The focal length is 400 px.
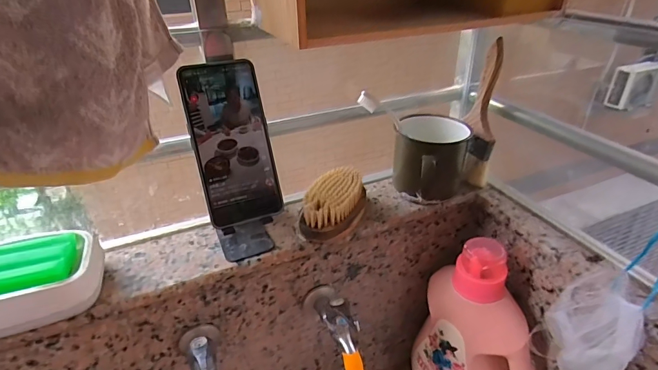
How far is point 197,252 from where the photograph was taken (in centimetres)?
44.3

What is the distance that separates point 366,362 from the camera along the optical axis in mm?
645

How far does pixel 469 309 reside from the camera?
499 mm

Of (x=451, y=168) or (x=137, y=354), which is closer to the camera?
(x=137, y=354)

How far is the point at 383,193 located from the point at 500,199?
15.5 centimetres

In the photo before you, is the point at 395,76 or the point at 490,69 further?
the point at 395,76

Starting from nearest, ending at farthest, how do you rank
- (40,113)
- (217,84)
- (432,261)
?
(40,113)
(217,84)
(432,261)

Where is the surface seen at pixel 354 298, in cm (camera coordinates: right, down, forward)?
(3.5, 15.8, 55.1)

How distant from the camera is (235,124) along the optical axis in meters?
0.405

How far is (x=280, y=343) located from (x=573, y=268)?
1.181 feet

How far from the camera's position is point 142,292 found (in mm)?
393

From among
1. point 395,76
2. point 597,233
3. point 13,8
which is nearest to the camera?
point 13,8

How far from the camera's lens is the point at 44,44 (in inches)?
11.50

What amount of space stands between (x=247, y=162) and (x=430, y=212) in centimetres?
24.9

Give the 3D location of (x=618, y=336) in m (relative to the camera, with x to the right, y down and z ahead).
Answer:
(0.250, 0.131, 0.342)

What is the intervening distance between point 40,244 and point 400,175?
0.403 m

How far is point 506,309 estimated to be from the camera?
48.2 cm

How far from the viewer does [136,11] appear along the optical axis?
1.113 ft

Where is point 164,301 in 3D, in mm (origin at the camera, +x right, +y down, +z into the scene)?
(-172, 122, 415)

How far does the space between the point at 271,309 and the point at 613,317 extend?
0.349 meters

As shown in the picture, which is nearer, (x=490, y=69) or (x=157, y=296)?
(x=157, y=296)

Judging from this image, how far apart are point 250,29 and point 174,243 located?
25.2cm

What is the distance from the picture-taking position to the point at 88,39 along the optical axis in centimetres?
30.0
